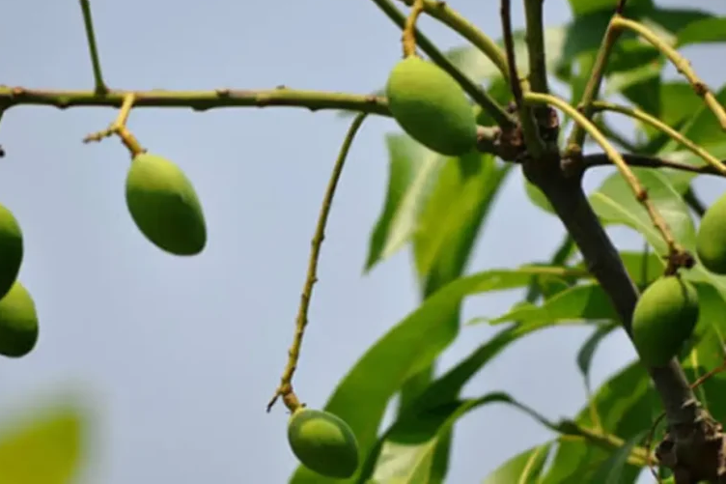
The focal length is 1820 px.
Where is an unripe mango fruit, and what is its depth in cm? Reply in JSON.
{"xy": [165, 205], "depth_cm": 98.9}
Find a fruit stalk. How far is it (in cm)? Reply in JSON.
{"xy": [314, 270], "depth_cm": 114.4}
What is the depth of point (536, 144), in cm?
109.6
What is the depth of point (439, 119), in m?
0.959
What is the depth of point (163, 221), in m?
0.990
